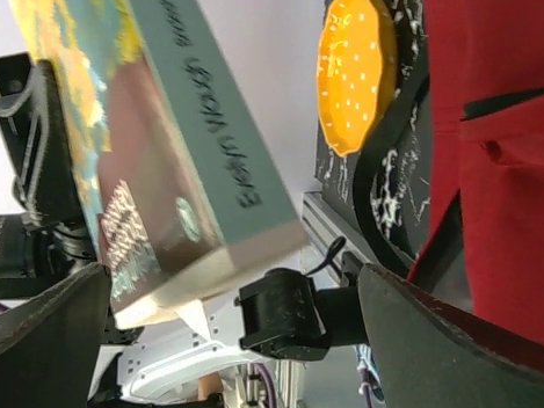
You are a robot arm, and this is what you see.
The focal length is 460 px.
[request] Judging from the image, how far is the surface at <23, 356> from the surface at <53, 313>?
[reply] Around 1.3cm, point to point.
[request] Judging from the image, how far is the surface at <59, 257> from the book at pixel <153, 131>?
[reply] Around 22.0cm, point to point.
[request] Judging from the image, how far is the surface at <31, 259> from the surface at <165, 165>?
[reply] Around 21.2cm, point to point.
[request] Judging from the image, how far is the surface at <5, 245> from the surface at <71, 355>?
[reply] Around 20.8cm, point to point.
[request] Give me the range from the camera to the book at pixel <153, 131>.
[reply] It's about 12.4cm away.
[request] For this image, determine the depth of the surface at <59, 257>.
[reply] It's about 30.4cm away.
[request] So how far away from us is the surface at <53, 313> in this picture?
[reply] Its depth is about 10.6cm.
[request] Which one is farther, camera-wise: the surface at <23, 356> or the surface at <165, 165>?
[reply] The surface at <165, 165> is farther.
